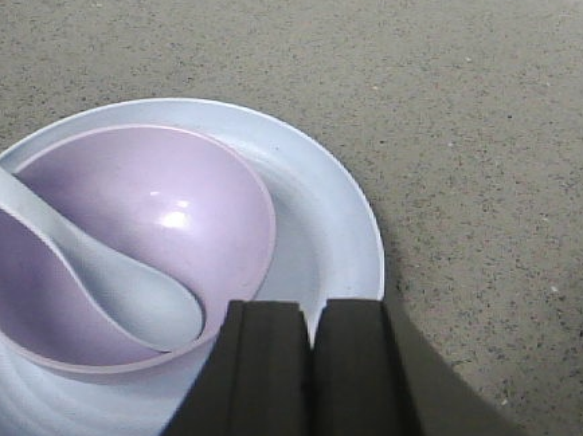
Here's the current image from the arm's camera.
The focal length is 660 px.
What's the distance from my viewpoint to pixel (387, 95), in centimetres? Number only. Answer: 46.6
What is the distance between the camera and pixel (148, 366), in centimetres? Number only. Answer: 26.6
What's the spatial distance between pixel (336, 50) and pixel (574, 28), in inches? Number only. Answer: 7.9
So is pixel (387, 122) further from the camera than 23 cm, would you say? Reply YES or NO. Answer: YES
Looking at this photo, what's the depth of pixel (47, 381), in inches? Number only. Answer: 12.5
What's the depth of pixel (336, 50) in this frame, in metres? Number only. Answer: 0.495
